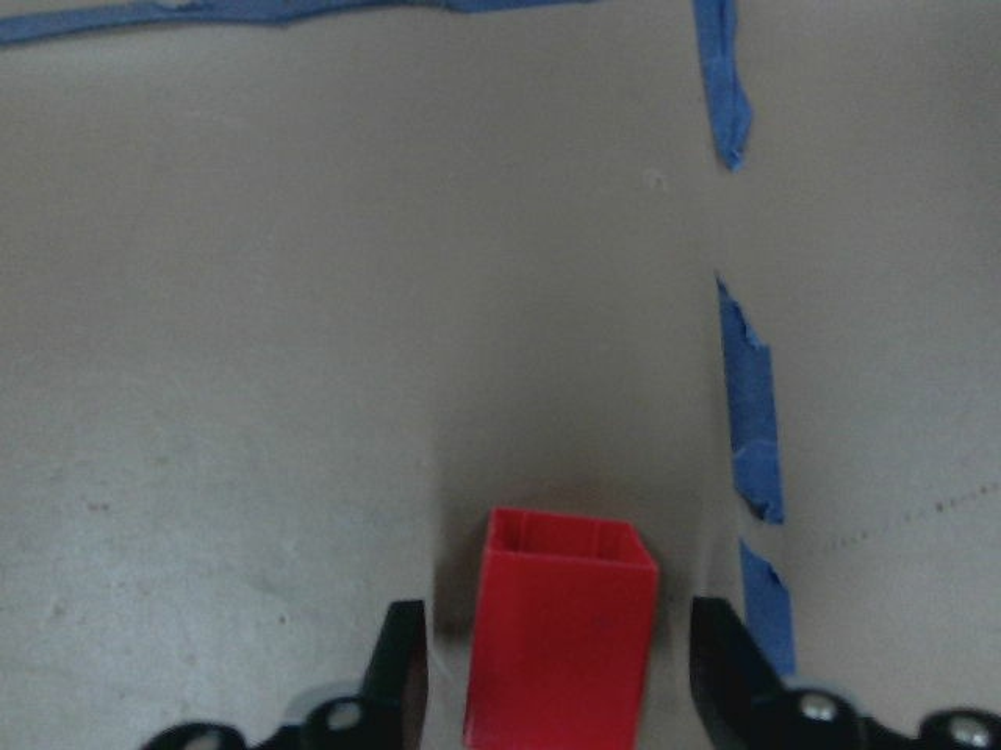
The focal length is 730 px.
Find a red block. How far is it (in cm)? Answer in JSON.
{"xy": [568, 582], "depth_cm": 12.7}
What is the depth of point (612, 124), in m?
0.156
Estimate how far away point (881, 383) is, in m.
0.158
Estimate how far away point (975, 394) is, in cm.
15.8
